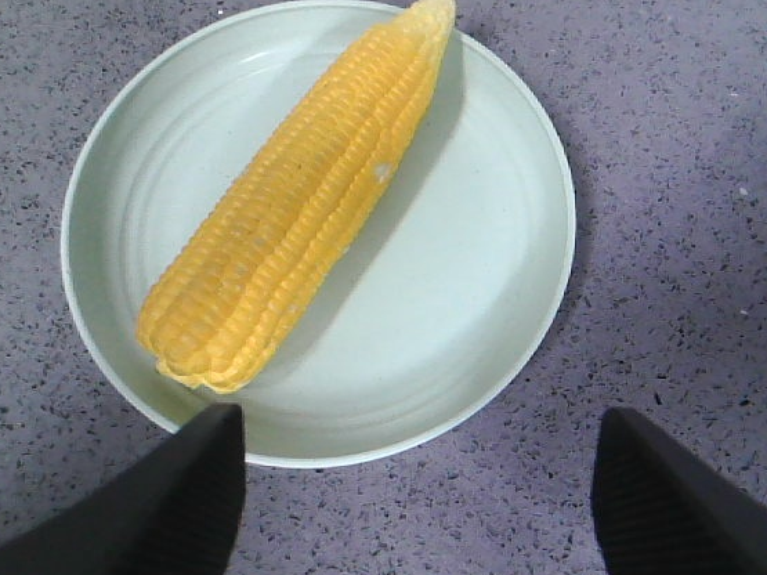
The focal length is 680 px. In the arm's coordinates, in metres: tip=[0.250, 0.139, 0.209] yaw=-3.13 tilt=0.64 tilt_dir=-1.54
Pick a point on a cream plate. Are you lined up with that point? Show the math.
Cream plate: pixel (440, 303)
Where the gripper would land if lowered vertically: (422, 464)
Gap right in the image ≈ 0.007 m
Gap up in the image ≈ 0.062 m
Image right, in the arm's axes = (cos(yaw), sin(yaw)) = (cos(-3.13), sin(-3.13)) = (-1.000, -0.012)
Image up, in the arm's axes = (-sin(yaw), cos(yaw)) = (0.012, -1.000)
Move = gap right × image right + gap up × image up = 0.007 × (-1.000, -0.012) + 0.062 × (0.012, -1.000) = (-0.006, -0.062) m
Goal = tip + move = (0.250, 0.139) + (-0.006, -0.062) = (0.244, 0.077) m
Distance to move = √((-0.006)² + (-0.062)²) = 0.062 m
Lined up (within 0.02 m)? 0.062 ≥ 0.02, so no
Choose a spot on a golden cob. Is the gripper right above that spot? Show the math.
Golden cob: pixel (219, 314)
Where the gripper would land if lowered vertically: (422, 464)
Gap right in the image ≈ -0.067 m
Gap up in the image ≈ 0.046 m
Image right, in the arm's axes = (cos(yaw), sin(yaw)) = (cos(-3.13), sin(-3.13)) = (-1.000, -0.012)
Image up, in the arm's axes = (-sin(yaw), cos(yaw)) = (0.012, -1.000)
Move = gap right × image right + gap up × image up = -0.067 × (-1.000, -0.012) + 0.046 × (0.012, -1.000) = (0.068, -0.045) m
Goal = tip + move = (0.250, 0.139) + (0.068, -0.045) = (0.318, 0.094) m
Distance to move = √(0.068² + (-0.045)²) = 0.082 m
Lined up (within 0.02 m)? 0.082 ≥ 0.02, so no
